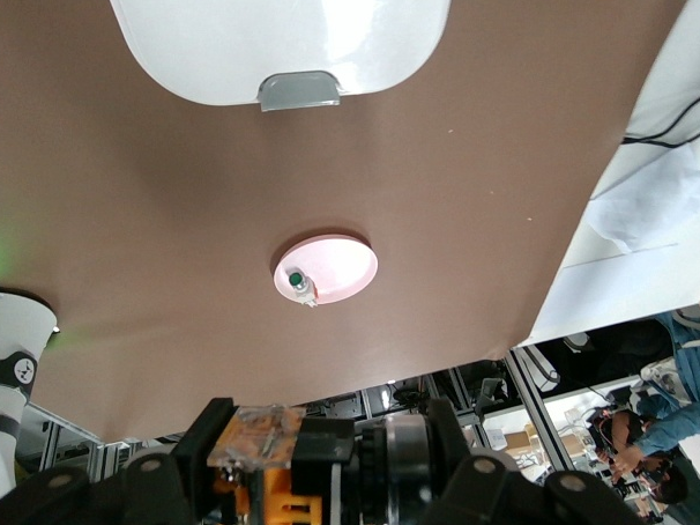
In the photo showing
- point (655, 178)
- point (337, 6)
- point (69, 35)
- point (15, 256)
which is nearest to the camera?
point (337, 6)

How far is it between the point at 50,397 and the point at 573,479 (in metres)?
1.131

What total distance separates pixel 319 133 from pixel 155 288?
39.7cm

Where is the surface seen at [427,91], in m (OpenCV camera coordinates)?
(0.099, -0.217, 0.566)

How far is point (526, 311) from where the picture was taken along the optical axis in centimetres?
112.9

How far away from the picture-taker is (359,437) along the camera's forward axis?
0.135 metres

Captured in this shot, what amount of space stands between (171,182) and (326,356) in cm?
62.2

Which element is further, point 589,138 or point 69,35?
point 589,138

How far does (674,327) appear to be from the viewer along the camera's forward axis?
2154mm

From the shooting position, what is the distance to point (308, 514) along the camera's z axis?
120mm

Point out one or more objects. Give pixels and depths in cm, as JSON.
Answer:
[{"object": "pink plate", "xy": [341, 268], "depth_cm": 80.7}]

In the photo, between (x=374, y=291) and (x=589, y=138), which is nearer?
(x=589, y=138)

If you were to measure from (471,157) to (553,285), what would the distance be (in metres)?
0.535

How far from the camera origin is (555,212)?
32.38 inches

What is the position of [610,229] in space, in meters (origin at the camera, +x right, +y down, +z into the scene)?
(0.534, -0.068, 0.902)

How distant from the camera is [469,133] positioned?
2.074ft

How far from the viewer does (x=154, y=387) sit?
1.030 meters

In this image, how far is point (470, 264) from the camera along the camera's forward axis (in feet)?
2.956
